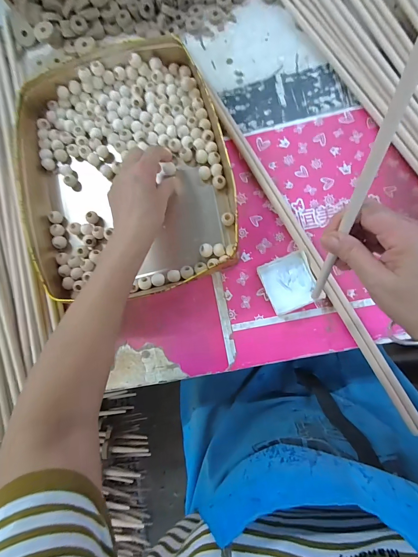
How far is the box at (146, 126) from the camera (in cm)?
42.8
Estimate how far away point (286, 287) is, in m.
0.402
